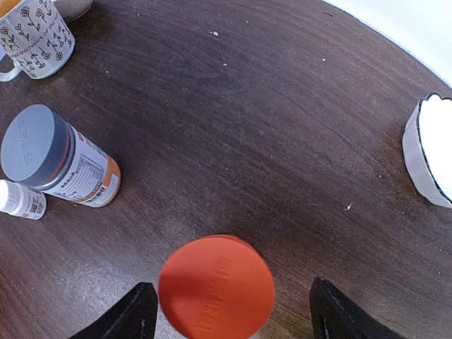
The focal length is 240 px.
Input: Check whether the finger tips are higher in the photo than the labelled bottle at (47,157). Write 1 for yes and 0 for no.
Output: 0.
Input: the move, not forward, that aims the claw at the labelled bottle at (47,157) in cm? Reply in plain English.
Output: 10.5 cm to the left and 4.9 cm up in the gripper's own frame.
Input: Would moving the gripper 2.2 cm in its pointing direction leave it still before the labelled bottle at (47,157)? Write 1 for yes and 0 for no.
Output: 1
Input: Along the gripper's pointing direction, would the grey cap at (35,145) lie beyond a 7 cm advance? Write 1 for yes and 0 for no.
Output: 0
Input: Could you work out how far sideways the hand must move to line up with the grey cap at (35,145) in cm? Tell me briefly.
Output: That's 11.6 cm to the left.
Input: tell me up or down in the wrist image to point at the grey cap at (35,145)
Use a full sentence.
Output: It has to go up to point at the grey cap at (35,145).
